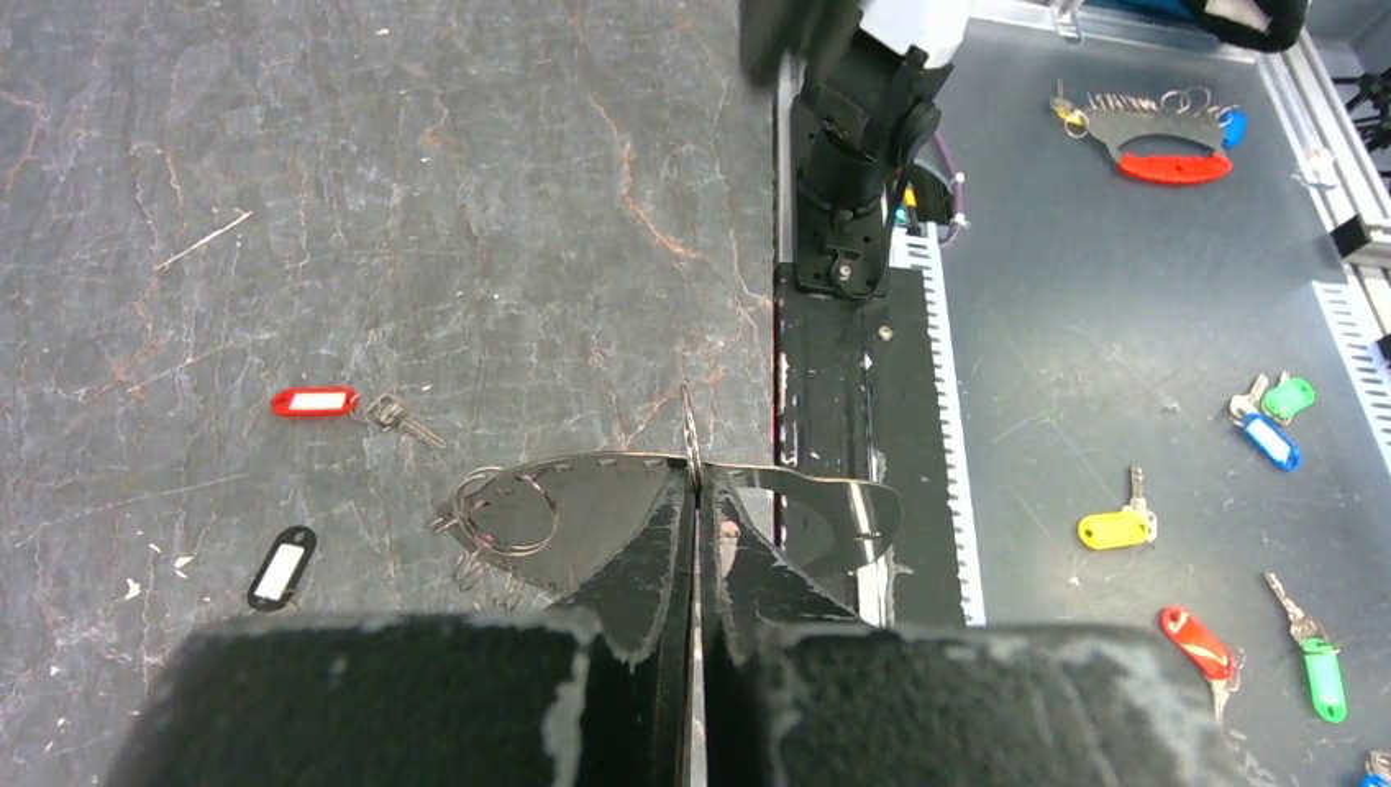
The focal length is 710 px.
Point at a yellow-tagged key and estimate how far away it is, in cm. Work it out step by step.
Position in the image: (1117, 528)
Edges: (1078, 535), (1148, 525)
Size in the image = sqrt((1148 - 1078)**2 + (535 - 525)**2) = 71 px
Real size ~ 4.8 cm
Depth = focal length * real size / size in the image = 710 * 4.8 / 71 = 48.0 cm
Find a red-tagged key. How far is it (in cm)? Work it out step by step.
Position in the image: (302, 402)
Edges: (271, 402), (356, 402)
Size in the image = 356 - 271 = 85 px
Real size ~ 5.1 cm
Depth = focal length * real size / size in the image = 710 * 5.1 / 85 = 42.6 cm
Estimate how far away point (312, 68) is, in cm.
55.0
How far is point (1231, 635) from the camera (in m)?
0.45
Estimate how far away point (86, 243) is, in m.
0.46
